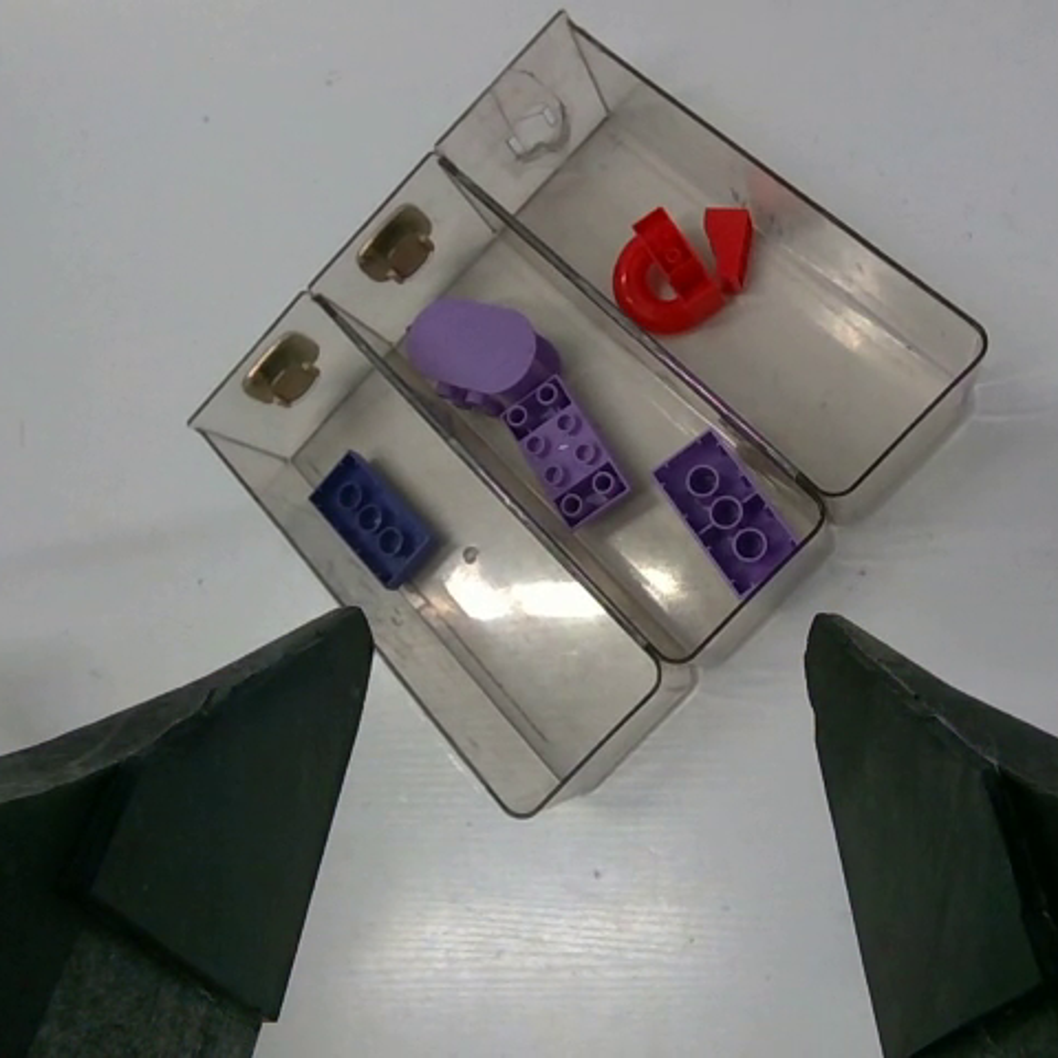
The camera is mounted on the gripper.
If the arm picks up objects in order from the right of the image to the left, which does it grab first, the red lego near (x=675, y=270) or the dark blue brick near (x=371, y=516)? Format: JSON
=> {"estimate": "the red lego"}
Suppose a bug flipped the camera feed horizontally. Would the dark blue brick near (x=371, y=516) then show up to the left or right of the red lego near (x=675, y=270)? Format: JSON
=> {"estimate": "right"}
